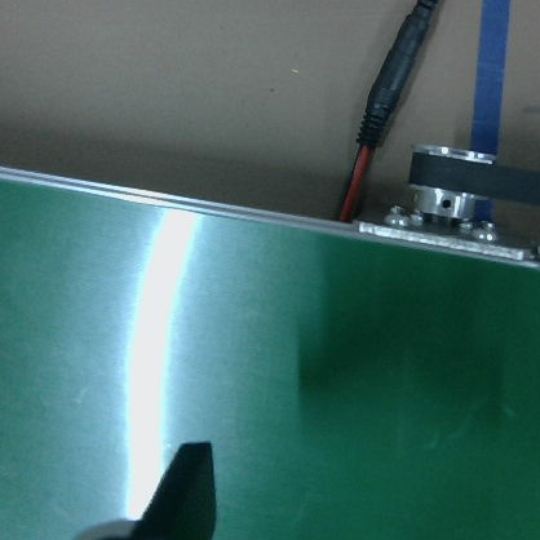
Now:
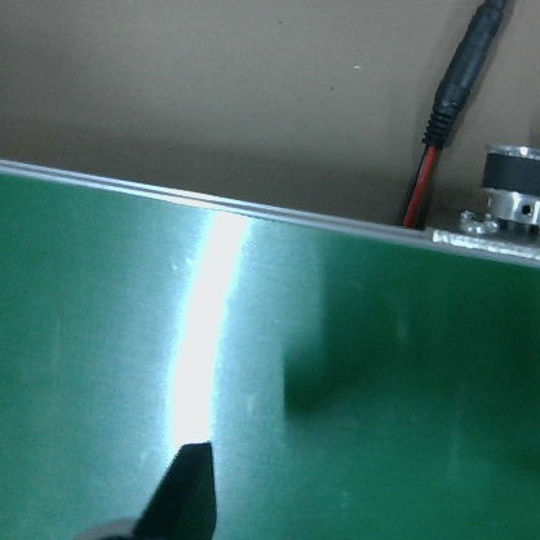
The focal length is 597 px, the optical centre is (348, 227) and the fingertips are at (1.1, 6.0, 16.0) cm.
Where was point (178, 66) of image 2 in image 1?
[122, 67]
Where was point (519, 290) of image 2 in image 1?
[441, 276]
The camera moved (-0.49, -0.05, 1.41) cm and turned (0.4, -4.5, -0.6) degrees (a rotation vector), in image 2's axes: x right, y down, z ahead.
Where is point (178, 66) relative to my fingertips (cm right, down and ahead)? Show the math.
Match in image 1: (122, 67)
Lens distortion: small
Without the rotation = (122, 67) rotated by (-0.4, 4.5, 0.6) degrees = (176, 73)
Shift in y = 73 - 66 = 7 px, too small to triangulate
Estimated depth ~ 23.4 cm
Right of the camera = (x - centre x) * depth / focal length = (178 - 348) * 23.4 / 597 = -6.7 cm
Down from the camera = (y - centre y) * depth / focal length = (66 - 227) * 23.4 / 597 = -6.3 cm
From the fingertips = (right, down, depth) - fingertips = (-6.7, -6.3, 23.4) - (1.1, 6.0, 16.0) = (-7.8, -12.3, 7.4) cm
Would the fingertips close on that exact spot? no
